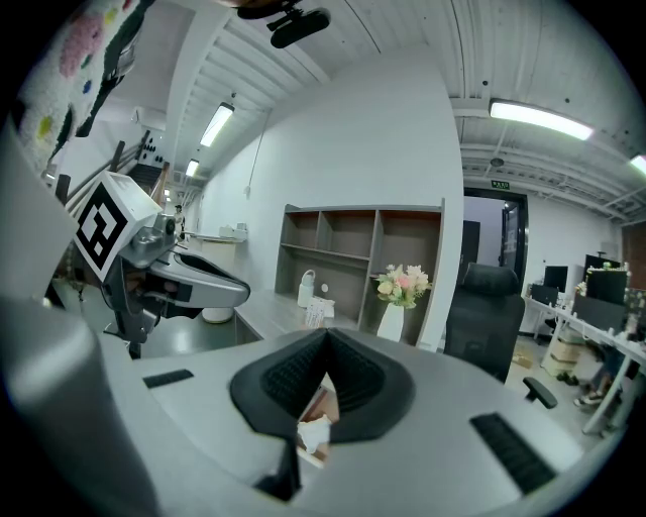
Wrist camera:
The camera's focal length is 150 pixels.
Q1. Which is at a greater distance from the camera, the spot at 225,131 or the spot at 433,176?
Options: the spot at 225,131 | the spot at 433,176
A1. the spot at 225,131

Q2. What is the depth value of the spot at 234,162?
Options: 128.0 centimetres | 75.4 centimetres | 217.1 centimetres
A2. 217.1 centimetres

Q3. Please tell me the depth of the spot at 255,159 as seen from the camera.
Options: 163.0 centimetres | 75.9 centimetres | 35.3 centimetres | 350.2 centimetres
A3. 163.0 centimetres

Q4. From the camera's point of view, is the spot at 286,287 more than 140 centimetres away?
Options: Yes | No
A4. No

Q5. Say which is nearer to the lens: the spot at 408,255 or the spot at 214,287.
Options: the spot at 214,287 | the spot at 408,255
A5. the spot at 214,287

